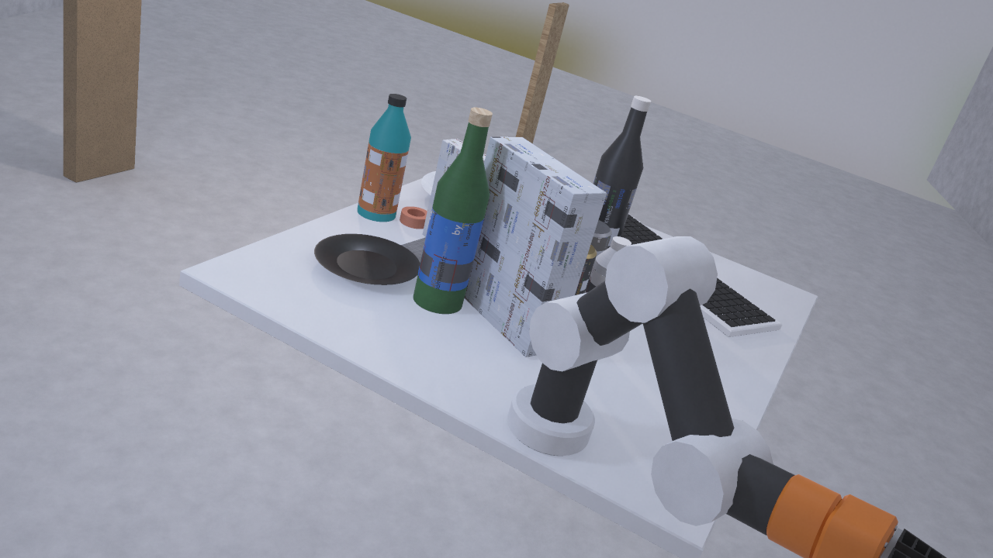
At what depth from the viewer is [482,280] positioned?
1257 mm

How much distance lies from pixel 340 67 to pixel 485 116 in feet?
12.83

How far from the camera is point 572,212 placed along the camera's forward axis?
1.09 meters

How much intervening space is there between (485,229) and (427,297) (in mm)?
132

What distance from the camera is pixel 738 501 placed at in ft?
2.54

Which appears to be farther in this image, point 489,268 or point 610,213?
point 610,213

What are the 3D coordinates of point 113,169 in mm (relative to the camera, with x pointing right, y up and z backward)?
(-1329, 381, -2937)

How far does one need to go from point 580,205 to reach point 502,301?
205mm

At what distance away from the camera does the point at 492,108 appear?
4.80m

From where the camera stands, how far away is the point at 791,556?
2002 millimetres

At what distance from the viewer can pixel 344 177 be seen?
340.0 centimetres

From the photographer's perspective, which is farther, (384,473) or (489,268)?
(384,473)

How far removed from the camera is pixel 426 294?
4.065 ft

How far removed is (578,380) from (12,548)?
3.827 ft

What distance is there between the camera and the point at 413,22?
6.34 meters

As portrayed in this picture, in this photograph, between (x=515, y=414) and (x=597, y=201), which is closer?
(x=515, y=414)

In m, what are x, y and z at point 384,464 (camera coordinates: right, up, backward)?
(-0.259, -0.429, -1.952)
